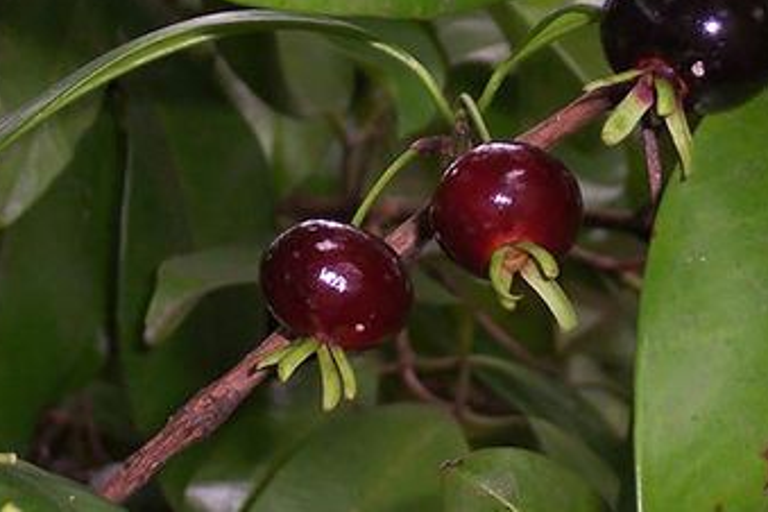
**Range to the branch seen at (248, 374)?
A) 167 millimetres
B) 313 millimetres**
B

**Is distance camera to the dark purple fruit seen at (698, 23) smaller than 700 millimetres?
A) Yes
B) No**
A

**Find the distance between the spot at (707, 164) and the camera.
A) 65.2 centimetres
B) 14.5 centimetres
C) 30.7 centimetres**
C

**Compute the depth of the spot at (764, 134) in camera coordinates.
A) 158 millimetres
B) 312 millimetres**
B

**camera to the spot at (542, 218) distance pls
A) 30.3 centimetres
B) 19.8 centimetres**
A

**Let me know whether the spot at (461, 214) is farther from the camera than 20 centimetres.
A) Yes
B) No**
A

